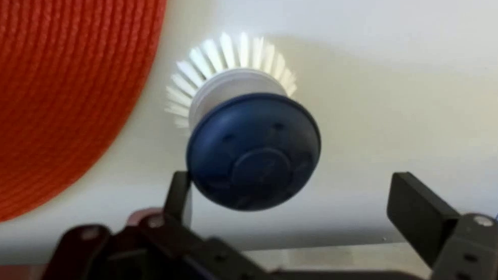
In camera coordinates, the table at (378, 51) has a depth of 0.219 metres.
The picture puts pixel (247, 183) at a depth of 0.149 metres.
The depth of pixel (384, 217) is 0.289 metres.
From the viewpoint of this photo, pixel (344, 253) is 0.256 metres away.
The camera depth at pixel (301, 224) is 0.277 metres.
